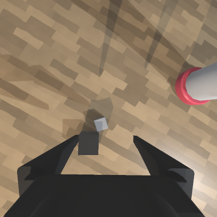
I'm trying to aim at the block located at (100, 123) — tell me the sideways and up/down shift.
Shift it 1.1 centimeters left and 0.9 centimeters up.

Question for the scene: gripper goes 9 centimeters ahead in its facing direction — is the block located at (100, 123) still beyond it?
No.

